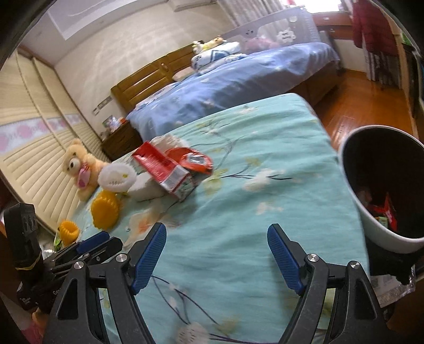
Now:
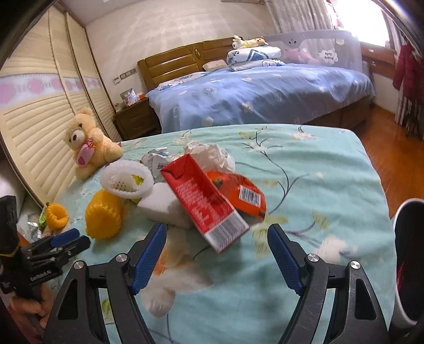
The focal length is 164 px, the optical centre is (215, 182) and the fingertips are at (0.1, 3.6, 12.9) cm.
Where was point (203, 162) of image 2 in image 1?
[164, 148]
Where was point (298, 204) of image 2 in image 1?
[236, 157]
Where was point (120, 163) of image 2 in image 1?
[110, 165]
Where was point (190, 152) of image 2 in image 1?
[153, 143]
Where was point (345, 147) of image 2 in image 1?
[282, 106]
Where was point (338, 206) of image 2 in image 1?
[270, 148]
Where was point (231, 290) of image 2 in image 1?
[191, 225]
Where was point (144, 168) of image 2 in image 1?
[127, 165]
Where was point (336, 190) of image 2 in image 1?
[269, 138]
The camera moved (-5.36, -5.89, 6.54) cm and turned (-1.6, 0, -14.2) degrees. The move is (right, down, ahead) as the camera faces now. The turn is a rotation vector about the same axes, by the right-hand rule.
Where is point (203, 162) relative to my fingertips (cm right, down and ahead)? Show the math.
Match in image 1: (164, 148)
Lens distortion: too large to triangulate
Depth by eye: about 18.8 cm
Right of the camera = (x - centre x) * depth / focal length = (203 - 215) * 18.8 / 164 = -1.4 cm
Down from the camera = (y - centre y) * depth / focal length = (162 - 182) * 18.8 / 164 = -2.3 cm
Offset = (right, down, depth) - fingertips = (-1.4, -2.3, 18.8) - (0.1, 3.6, 12.9) = (-1.5, -5.9, 5.9) cm
Would the fingertips close on that exact spot? no
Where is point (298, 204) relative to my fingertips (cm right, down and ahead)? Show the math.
Match in image 1: (236, 157)
Lens distortion: too large to triangulate
Depth by eye: about 16.5 cm
Right of the camera: about 9.3 cm
Down from the camera: about 2.6 cm
Offset = (right, down, depth) - fingertips = (9.3, 2.6, 16.5) - (0.1, 3.6, 12.9) = (9.2, -1.0, 3.6) cm
Would the fingertips close on that exact spot? no
